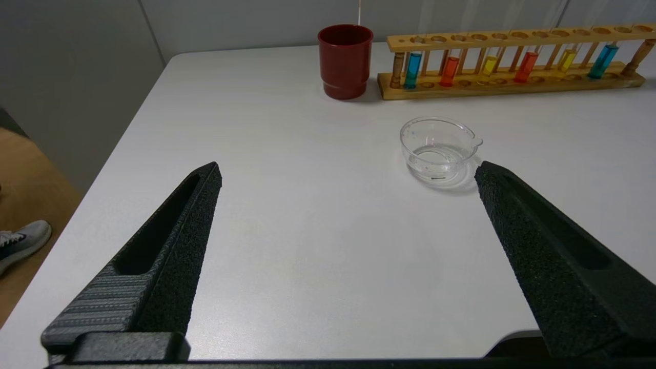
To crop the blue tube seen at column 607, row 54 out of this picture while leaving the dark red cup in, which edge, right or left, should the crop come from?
right
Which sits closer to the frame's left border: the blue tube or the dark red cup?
the dark red cup
